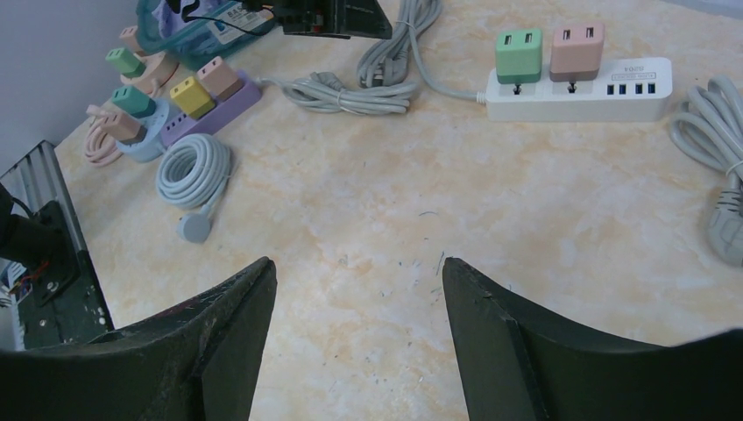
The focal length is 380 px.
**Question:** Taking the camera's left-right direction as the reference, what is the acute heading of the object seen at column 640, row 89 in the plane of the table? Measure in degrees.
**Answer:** 15

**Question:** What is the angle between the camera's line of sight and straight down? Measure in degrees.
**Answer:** 34

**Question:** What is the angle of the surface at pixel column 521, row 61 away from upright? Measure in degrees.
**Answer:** 1

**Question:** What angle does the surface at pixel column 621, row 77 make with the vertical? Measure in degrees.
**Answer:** 88

